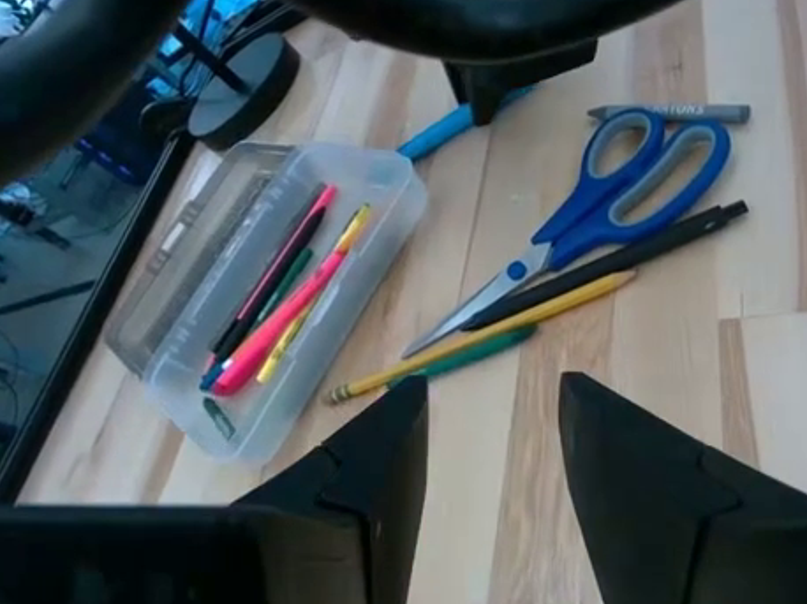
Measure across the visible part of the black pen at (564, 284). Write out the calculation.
Physical span ≈ 14.5 cm
Opposite edges: (462, 329), (746, 205)
Apparent span = sqrt((746 - 462)^2 + (329 - 205)^2) = 310 px
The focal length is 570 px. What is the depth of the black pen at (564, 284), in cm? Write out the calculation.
Distance = focal length * physical span / apparent span = 570 * 14.5 / 310 = 26.7 cm
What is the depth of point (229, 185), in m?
0.539
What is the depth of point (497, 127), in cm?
37.7
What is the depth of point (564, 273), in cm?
28.0
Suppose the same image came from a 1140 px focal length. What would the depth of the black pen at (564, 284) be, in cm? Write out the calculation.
Distance = focal length * physical span / apparent span = 1140 * 14.5 / 310 = 53.3 cm
